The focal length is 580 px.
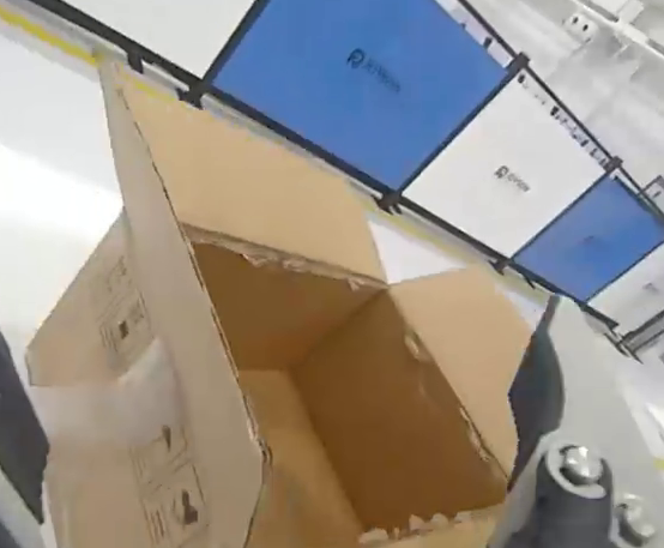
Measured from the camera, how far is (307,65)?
2791mm

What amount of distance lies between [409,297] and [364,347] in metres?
0.067

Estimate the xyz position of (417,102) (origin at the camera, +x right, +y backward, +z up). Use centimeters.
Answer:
(46.2, -318.7, 93.2)

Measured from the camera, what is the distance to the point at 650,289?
5.609 meters

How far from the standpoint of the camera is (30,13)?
215.8 cm

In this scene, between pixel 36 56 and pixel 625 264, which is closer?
pixel 36 56

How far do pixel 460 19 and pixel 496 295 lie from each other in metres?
2.670

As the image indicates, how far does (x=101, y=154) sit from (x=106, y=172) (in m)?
0.094

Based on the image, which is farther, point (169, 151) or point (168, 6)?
point (168, 6)

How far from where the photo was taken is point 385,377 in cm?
56.5

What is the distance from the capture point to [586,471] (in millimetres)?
85

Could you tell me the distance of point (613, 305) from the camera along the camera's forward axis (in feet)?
18.397

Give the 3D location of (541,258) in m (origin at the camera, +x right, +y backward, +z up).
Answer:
(1.598, -4.620, 0.119)

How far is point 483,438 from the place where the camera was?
0.483 metres

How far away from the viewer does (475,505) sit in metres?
0.461

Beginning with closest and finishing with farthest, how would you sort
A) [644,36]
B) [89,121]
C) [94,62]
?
[89,121]
[94,62]
[644,36]

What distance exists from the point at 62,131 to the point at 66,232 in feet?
4.781

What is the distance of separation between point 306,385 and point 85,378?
0.316 m

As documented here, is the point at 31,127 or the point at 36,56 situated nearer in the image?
the point at 31,127

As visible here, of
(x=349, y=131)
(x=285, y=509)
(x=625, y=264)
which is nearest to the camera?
(x=285, y=509)

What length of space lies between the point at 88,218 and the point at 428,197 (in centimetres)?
332.3

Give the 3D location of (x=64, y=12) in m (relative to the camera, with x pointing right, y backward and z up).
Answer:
(-1.096, -2.218, 1.081)

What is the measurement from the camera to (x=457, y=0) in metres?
2.836
